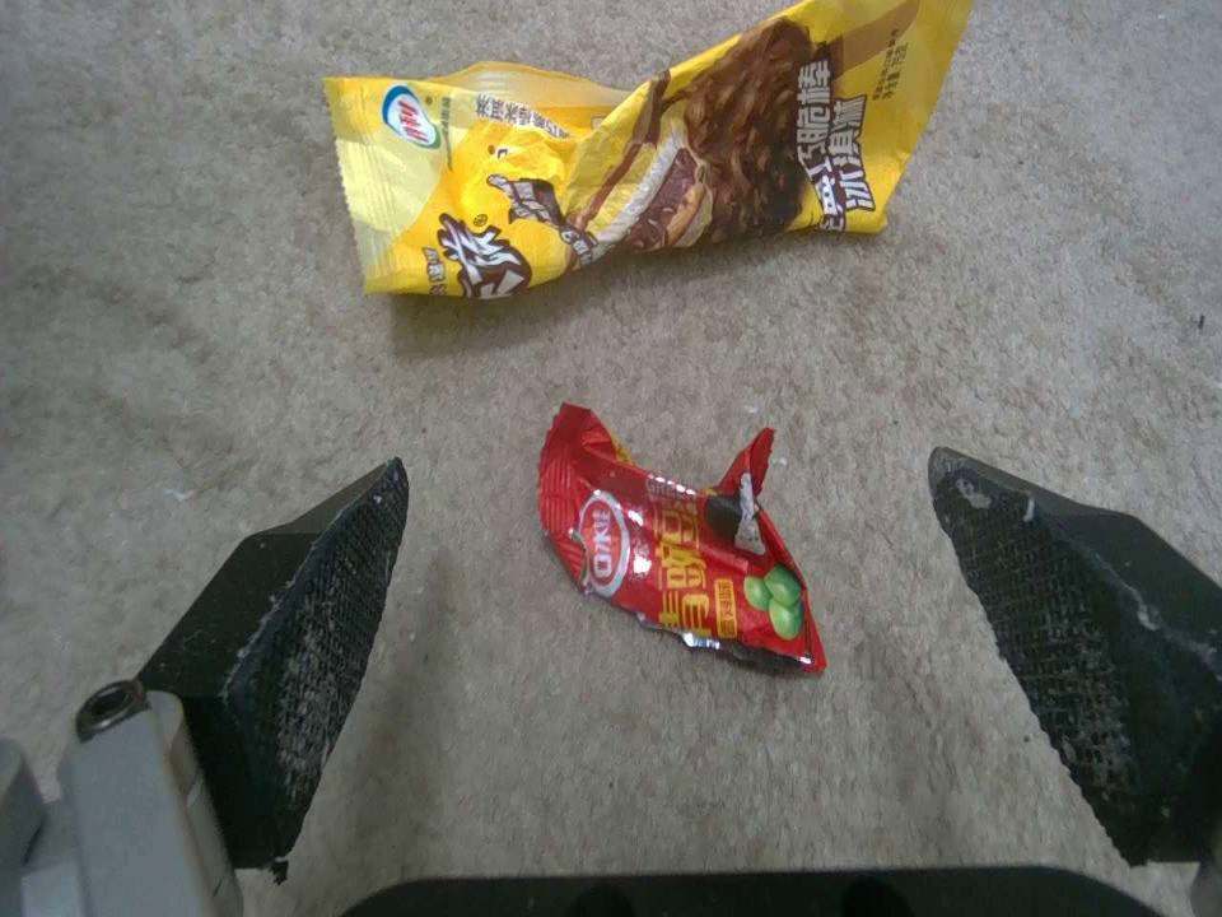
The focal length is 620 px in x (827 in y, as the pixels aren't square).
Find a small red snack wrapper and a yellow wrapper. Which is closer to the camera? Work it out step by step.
Small red snack wrapper: at (676, 562), depth ≈ 14.6 cm
Yellow wrapper: at (638, 167), depth ≈ 18.7 cm
Comparison: 14.6 < 18.7
Closer: small red snack wrapper
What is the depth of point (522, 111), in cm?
18.9
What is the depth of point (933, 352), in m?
0.210
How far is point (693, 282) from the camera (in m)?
0.202
